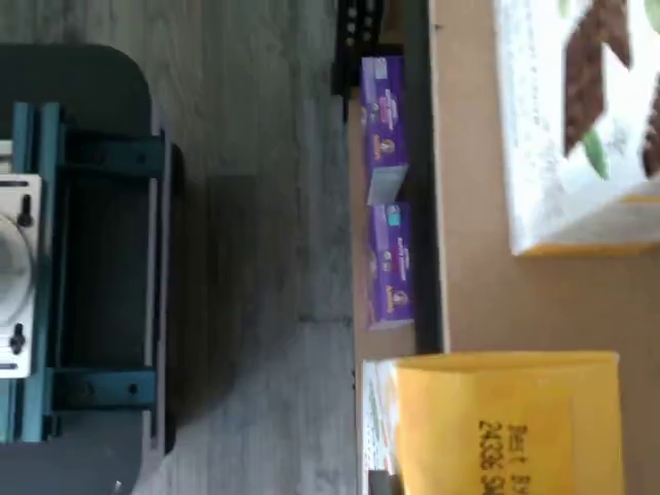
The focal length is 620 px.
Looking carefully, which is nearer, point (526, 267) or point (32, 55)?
point (526, 267)

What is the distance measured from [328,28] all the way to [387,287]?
0.57m

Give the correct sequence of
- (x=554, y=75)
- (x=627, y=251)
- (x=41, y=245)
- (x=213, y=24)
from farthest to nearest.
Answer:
(x=213, y=24)
(x=41, y=245)
(x=627, y=251)
(x=554, y=75)

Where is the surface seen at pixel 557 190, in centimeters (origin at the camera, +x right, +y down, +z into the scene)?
(7.5, -2.3, 21.4)

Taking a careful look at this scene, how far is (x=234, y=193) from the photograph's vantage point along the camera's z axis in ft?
3.39

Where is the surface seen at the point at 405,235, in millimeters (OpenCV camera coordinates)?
(79, -27, 731)

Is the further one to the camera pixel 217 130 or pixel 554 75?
pixel 217 130

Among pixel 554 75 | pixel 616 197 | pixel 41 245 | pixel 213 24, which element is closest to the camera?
pixel 616 197

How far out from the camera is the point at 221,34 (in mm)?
1081

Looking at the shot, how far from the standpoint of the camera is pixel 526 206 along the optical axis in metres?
0.25

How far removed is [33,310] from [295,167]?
21.39 inches

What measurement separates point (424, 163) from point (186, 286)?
76.3 centimetres

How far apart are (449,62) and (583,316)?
127mm

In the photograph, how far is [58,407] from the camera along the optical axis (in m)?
0.59

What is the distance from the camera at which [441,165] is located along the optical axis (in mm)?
276

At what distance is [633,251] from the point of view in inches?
10.23

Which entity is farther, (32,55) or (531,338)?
(32,55)

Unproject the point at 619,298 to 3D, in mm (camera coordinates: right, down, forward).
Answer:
(120, 17, 267)

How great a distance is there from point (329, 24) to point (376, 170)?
0.45m

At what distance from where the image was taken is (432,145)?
0.29 meters

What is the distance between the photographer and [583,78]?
0.614 feet

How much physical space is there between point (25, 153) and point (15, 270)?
125 millimetres

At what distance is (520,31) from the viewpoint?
244mm
